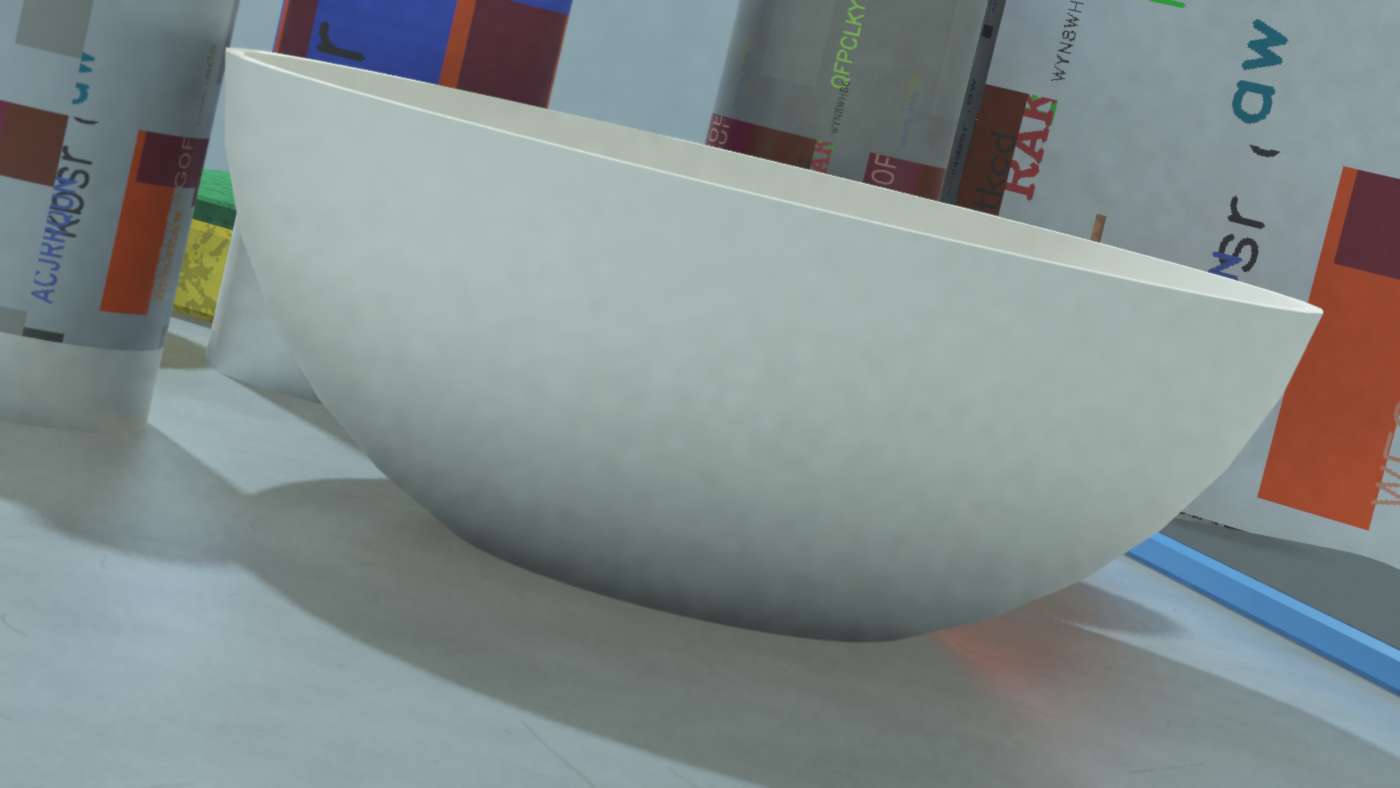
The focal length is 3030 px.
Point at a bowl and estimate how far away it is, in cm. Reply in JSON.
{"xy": [731, 358], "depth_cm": 43.6}
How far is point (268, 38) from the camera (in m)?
4.31
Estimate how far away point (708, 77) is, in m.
4.61
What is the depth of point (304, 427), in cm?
59.2
